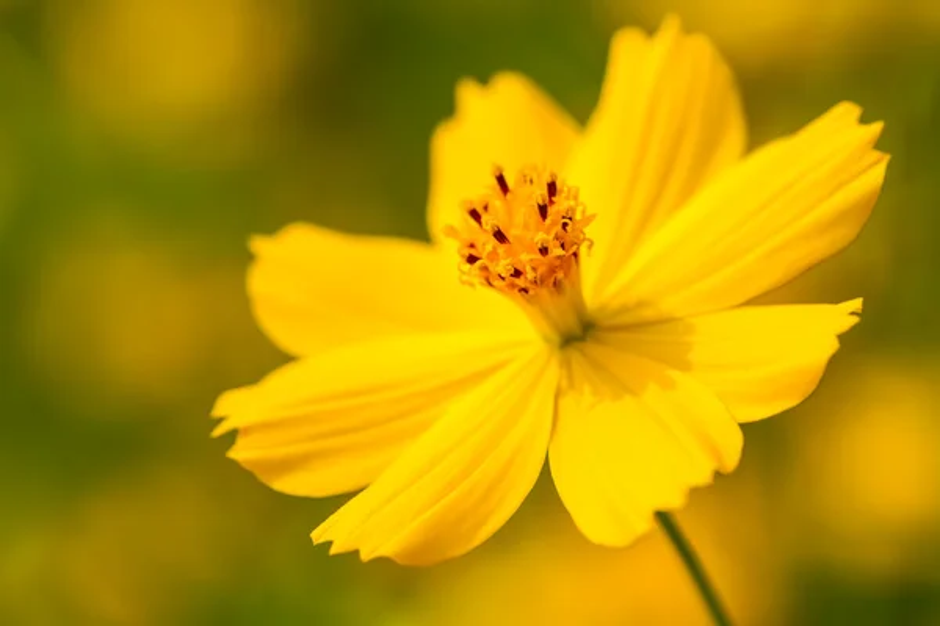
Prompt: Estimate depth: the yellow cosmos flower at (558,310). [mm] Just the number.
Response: 150

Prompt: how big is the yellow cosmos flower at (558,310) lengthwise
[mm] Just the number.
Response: 52

